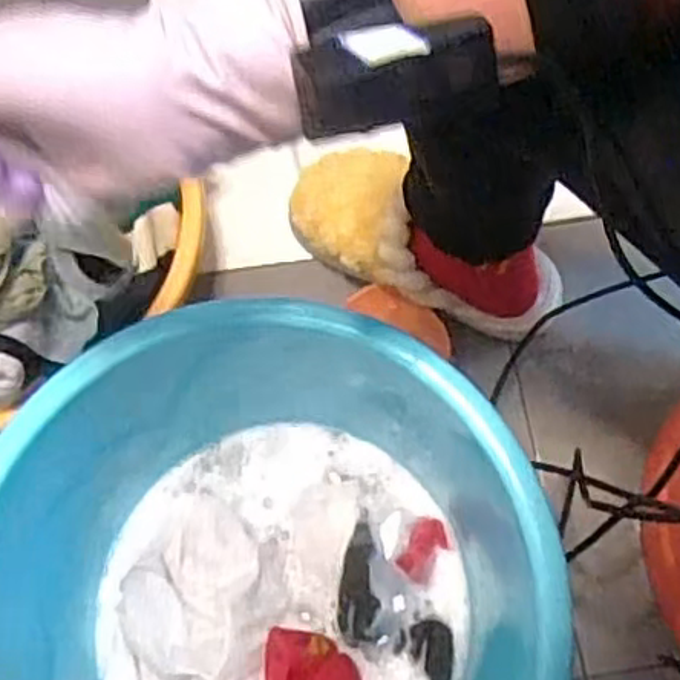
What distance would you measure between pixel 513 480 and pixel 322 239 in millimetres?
325

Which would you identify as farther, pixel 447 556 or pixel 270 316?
pixel 447 556

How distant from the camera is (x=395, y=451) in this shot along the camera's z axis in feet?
2.207

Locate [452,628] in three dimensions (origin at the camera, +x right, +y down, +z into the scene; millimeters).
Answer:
(75, 188, 631)

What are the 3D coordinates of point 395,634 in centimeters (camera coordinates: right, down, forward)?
(3.7, 19.1, 63.2)

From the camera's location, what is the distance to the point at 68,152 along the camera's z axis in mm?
332

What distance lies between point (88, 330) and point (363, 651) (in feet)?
0.946

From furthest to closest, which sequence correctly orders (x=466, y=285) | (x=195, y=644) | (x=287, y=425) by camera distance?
(x=466, y=285) → (x=287, y=425) → (x=195, y=644)

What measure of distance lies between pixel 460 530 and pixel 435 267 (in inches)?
8.12

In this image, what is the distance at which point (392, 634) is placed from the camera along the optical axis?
632 mm

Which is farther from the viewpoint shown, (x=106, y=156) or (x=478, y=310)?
(x=478, y=310)

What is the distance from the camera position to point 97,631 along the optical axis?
64.7 cm

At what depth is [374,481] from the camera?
0.662 meters

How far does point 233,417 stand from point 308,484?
0.072 m

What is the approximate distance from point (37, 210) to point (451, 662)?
42.1cm

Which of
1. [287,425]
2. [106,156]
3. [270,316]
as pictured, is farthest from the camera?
[287,425]

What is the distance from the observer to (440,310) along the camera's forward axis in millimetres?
755

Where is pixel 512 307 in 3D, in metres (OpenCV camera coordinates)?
(0.144, -0.029, 0.759)

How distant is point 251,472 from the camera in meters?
0.670

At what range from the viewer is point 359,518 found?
25.71 inches

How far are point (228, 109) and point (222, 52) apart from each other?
20 millimetres

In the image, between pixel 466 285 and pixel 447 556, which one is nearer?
pixel 447 556

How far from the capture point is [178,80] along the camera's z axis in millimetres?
306
